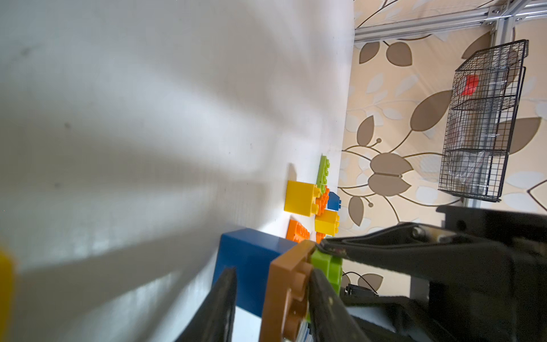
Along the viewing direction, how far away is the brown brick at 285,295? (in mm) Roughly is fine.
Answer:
The brown brick at 285,295 sits about 69 mm away.
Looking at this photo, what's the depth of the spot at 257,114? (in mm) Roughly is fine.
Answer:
Around 129 mm.
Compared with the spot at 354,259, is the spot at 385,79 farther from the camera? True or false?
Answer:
True
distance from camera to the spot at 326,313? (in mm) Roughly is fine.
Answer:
It's 67 mm away.
